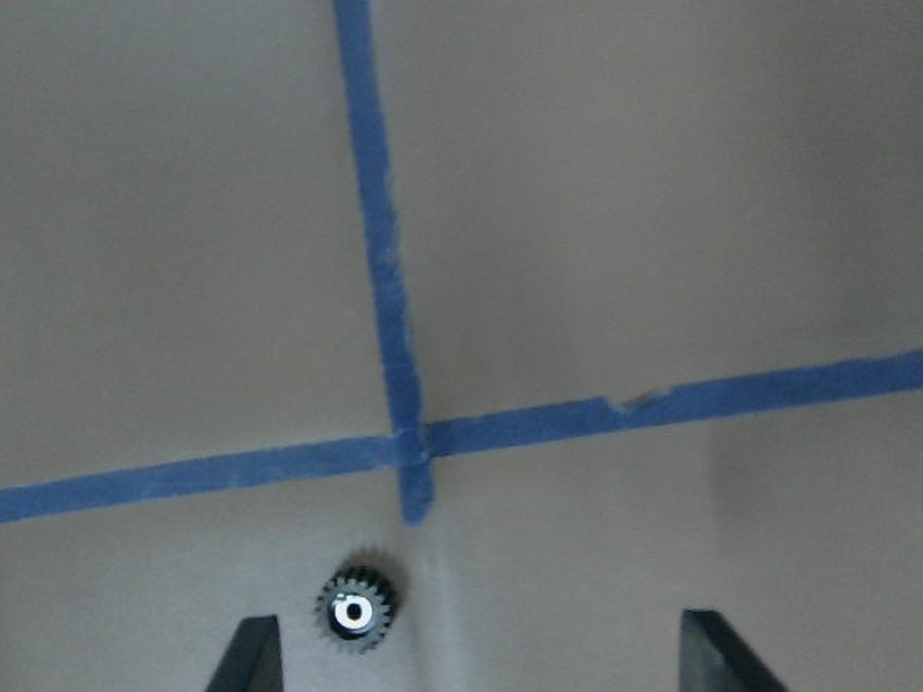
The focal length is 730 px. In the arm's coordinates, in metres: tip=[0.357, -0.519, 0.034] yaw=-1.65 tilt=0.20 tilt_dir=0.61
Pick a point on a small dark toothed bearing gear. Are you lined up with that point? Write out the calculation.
Small dark toothed bearing gear: at (358, 601)
Going straight down, the gripper lands at: (485, 586)
Error right in the picture ≈ -0.036 m
Error up in the picture ≈ -0.004 m
Picture right, in the arm's axes = (cos(yaw), sin(yaw)) = (cos(-1.65), sin(-1.65)) = (-0.079, -0.997)
Picture up, in the arm's axes = (-sin(yaw), cos(yaw)) = (0.997, -0.079)
Move = error right × picture right + error up × picture up = -0.036 × (-0.079, -0.997) + (-0.004) × (0.997, -0.079) = (-0.001, 0.036) m
Target = tip + move = (0.357, -0.519) + (-0.001, 0.036) = (0.356, -0.483) m
Length of the move = √((-0.001)² + 0.036²) = 0.036 m
Lined up (within 0.02 m)? 0.036 ≥ 0.02, so no
